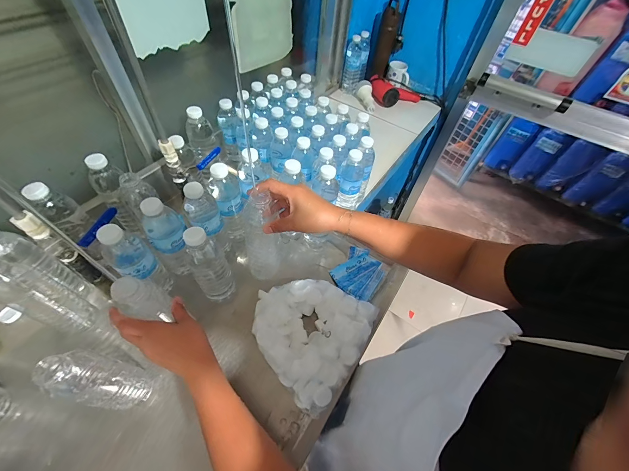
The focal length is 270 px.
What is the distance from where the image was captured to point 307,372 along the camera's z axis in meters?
0.45

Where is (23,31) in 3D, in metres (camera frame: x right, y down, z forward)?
(-0.614, -0.431, 0.571)

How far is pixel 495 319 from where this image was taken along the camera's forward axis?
0.28 meters

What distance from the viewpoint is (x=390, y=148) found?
3.633ft

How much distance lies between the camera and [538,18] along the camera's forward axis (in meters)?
0.84

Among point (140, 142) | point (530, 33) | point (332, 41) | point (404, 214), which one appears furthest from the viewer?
point (404, 214)

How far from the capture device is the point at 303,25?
3.641ft

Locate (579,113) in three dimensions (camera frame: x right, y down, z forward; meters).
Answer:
(0.889, -0.411, 0.908)

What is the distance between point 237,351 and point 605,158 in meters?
2.34

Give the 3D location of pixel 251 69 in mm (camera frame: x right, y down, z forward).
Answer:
(-177, -466, 759)

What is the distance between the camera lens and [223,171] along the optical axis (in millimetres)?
501

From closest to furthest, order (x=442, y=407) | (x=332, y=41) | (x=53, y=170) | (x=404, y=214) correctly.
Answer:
(x=442, y=407), (x=53, y=170), (x=332, y=41), (x=404, y=214)

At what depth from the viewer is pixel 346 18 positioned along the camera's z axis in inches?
40.37

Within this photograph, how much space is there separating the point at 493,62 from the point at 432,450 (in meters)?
2.02

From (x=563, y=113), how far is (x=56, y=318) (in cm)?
148.7

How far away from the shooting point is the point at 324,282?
0.57 metres

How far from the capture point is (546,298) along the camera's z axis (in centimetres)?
24.6

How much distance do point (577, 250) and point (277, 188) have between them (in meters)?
0.35

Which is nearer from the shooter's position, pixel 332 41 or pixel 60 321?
pixel 60 321

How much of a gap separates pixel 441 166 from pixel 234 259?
194.5cm

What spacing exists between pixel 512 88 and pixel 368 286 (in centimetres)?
92.2

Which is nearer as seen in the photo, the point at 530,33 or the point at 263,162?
the point at 263,162

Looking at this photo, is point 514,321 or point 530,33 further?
point 530,33
